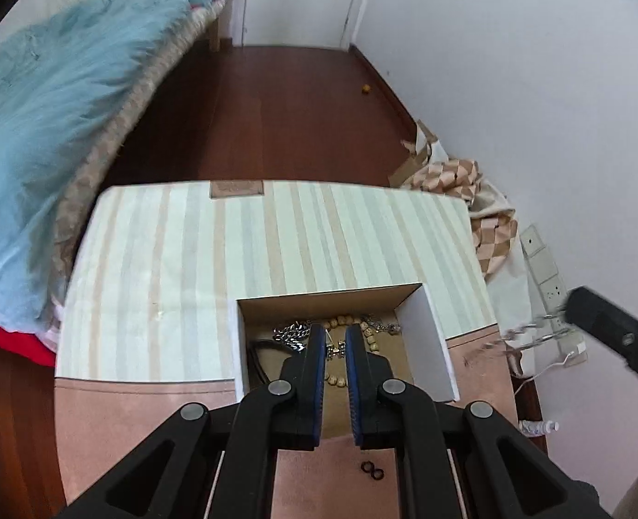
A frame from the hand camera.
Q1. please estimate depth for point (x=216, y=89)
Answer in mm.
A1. The camera is 1284 millimetres from point (x=216, y=89).

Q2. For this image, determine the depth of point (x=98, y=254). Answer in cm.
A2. Looks like 28.6 centimetres.

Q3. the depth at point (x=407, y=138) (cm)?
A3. It's 130.1 centimetres away.

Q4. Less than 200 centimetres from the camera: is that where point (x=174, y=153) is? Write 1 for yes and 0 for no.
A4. 1

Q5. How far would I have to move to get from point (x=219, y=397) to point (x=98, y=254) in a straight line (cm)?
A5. The distance is about 24.0 centimetres.

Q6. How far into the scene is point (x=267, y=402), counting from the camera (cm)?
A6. Roughly 7.4 centimetres from the viewpoint.

